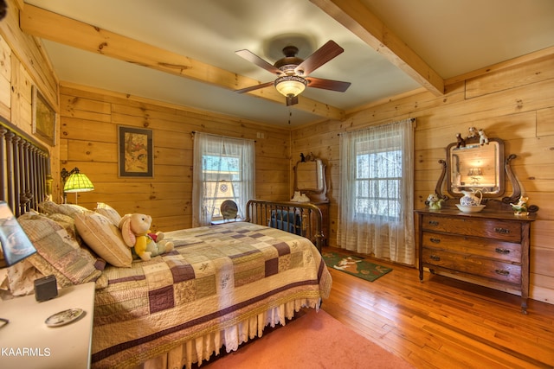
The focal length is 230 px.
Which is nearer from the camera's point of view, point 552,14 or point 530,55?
point 552,14

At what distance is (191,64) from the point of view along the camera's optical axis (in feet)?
7.24

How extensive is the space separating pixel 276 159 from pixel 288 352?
359 centimetres

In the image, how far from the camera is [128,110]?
3186 mm

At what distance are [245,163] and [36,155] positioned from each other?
2754mm

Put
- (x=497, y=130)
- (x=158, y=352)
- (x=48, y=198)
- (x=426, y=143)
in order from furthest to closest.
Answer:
(x=426, y=143) → (x=497, y=130) → (x=48, y=198) → (x=158, y=352)

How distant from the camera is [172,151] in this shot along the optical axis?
11.6 feet

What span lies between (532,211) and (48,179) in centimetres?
454

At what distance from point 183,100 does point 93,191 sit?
1.69 meters

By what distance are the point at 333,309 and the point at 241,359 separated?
0.99 m

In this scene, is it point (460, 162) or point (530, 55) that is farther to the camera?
point (460, 162)

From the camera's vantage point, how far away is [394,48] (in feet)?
6.07

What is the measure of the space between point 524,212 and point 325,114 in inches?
98.4

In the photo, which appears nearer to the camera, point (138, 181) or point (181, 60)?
point (181, 60)

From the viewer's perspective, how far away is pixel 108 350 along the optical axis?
1094 mm

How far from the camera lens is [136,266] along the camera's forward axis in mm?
1415

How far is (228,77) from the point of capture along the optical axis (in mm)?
2447

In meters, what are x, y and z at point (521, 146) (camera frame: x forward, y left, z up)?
(2.35, -2.47, 0.38)

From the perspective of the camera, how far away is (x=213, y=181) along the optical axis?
3867 millimetres

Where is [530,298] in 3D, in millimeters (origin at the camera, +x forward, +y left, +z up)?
(2320, -2520, -1137)

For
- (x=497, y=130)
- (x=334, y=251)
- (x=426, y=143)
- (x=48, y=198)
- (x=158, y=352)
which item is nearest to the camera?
(x=158, y=352)

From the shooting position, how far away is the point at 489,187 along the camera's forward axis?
99.7 inches

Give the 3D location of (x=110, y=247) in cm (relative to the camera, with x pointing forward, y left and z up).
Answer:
(136, 97, -37)
